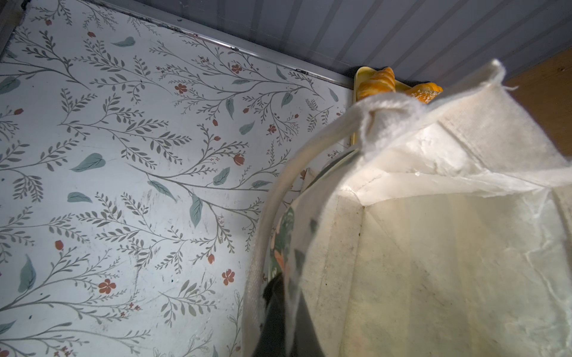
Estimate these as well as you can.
the depth at the surface at column 247, row 300? Answer in cm. Use a full sentence. Answer: The distance between the lens and the surface at column 247, row 300 is 9.8 cm.
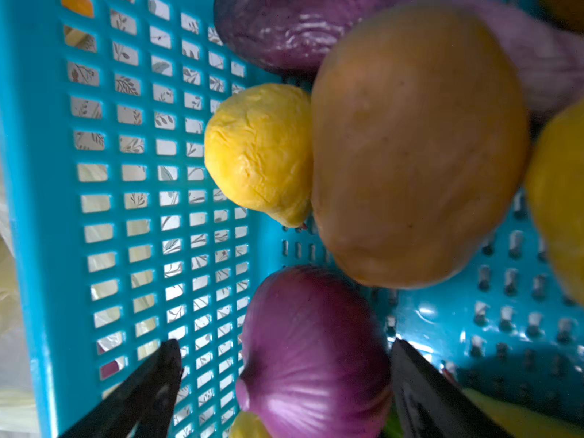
the depth at the surface at column 214, row 159? Answer in cm. Use a full sentence. Answer: The distance between the lens and the surface at column 214, row 159 is 9.9 cm.
